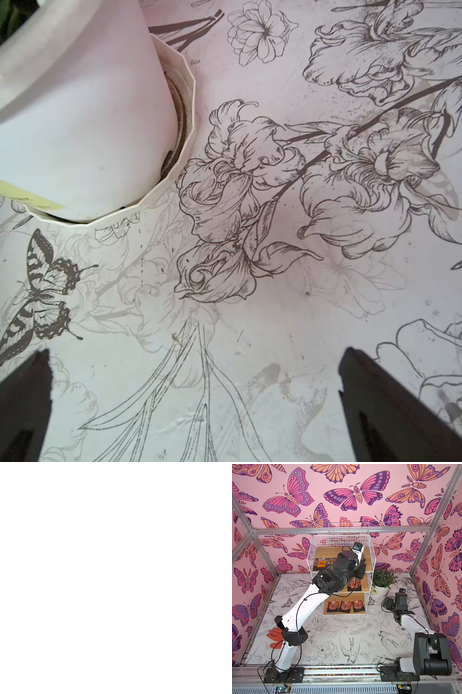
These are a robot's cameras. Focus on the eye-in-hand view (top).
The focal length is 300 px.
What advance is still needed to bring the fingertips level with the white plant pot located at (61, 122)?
About 65 mm, forward only.
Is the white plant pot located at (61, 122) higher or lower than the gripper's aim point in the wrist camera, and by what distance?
Target offset 58 mm up.
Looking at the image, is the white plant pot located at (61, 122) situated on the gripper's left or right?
Left!
